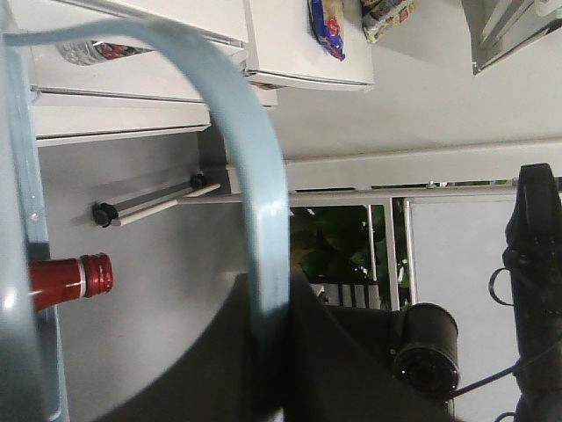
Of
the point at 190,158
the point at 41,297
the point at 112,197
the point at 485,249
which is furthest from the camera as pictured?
the point at 190,158

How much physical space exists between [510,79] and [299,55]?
0.954m

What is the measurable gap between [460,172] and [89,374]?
1265 millimetres

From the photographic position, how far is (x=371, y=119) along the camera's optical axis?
1.466m

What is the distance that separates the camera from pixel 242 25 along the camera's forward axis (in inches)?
17.84

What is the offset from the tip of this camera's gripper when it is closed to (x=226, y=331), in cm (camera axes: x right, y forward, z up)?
(-0.9, -3.0, 0.1)

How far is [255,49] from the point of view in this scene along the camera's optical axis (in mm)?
485

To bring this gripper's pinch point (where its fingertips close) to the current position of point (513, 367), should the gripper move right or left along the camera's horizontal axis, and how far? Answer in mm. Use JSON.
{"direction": "right", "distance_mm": 241}

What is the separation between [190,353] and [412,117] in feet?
4.738

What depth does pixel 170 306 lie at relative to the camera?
1.570 metres

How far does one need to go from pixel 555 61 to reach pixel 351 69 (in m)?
0.699

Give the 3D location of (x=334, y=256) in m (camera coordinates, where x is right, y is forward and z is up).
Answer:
(0.291, 1.945, -0.287)

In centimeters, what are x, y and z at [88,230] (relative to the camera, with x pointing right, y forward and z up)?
(-50.4, 121.9, -10.8)

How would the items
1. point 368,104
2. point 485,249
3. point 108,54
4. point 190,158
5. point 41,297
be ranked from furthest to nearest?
point 190,158
point 368,104
point 485,249
point 108,54
point 41,297

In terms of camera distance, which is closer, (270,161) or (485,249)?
(270,161)

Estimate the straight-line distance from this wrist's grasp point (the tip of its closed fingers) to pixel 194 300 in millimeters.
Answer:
1657

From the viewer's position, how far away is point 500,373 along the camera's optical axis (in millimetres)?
447

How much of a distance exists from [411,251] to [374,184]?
346mm

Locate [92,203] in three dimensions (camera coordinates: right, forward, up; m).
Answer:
(-0.499, 1.234, -0.032)

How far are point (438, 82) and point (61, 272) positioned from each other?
1.341 metres

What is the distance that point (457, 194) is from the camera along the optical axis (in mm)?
1112

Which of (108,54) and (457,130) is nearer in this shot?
(108,54)

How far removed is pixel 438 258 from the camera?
1.194 metres

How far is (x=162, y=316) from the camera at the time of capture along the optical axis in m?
1.521

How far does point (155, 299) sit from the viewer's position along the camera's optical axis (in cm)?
149.1

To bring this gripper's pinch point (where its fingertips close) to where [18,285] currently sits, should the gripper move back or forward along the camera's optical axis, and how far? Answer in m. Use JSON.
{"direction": "forward", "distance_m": 0.080}

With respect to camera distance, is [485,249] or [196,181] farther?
[196,181]
